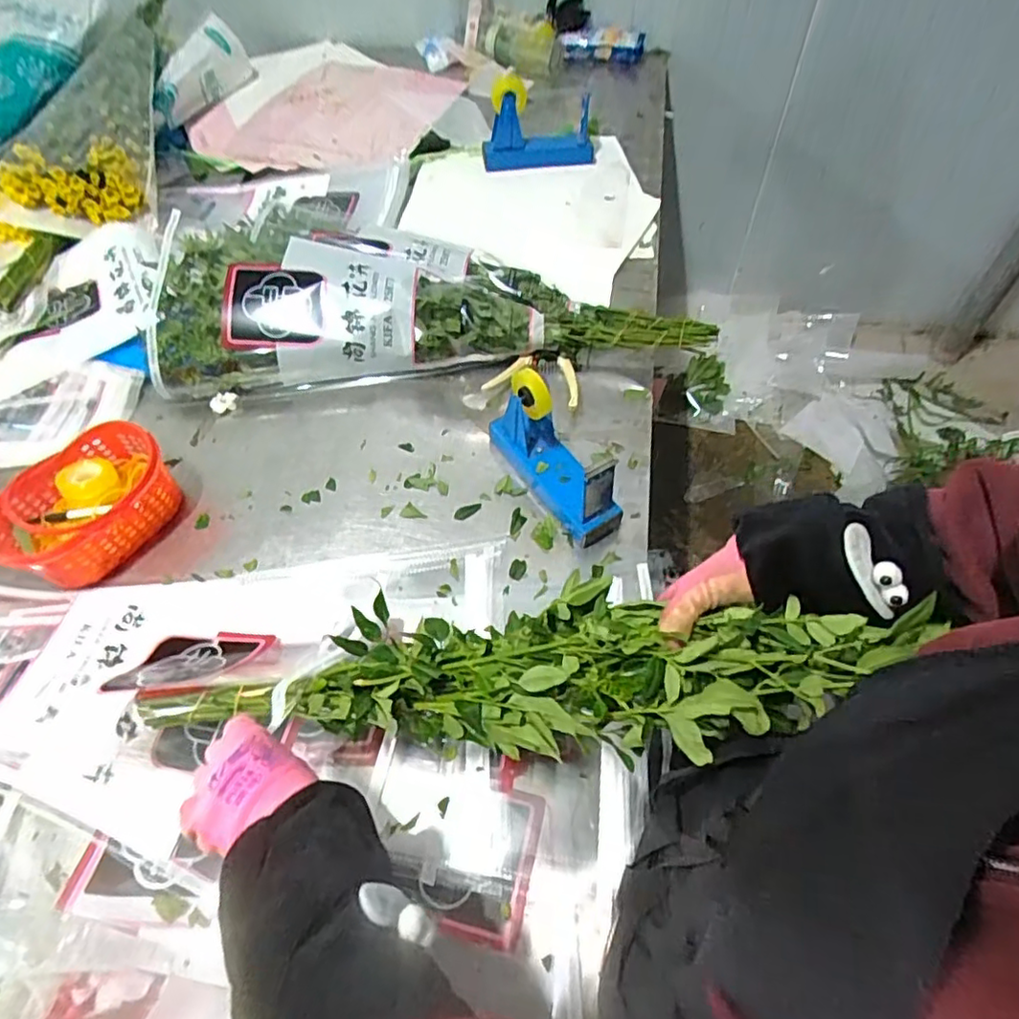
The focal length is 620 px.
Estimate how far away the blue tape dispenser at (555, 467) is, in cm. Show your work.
Opposite edges: (508, 399), (617, 529)
Actual size ≈ 20.1 cm
Size in pixels = √((617 − 508)² + (529 − 399)²) = 170 px
Depth = focal length × actual size / size in pixels = 620 × 20.1 / 170 = 73.3 cm
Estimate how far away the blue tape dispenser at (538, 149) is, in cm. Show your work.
Opposite edges: (482, 146), (593, 146)
Actual size ≈ 19.5 cm
Size in pixels = 593 − 482 = 111 px
Depth = focal length × actual size / size in pixels = 620 × 19.5 / 111 = 108.9 cm
